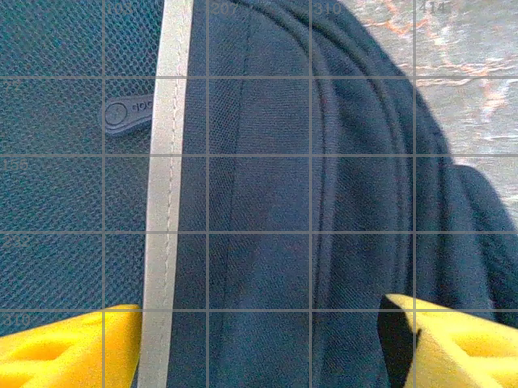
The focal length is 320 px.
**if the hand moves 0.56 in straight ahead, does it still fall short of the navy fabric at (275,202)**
yes

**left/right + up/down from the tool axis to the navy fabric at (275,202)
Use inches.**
0.2 in to the right, 0.9 in up

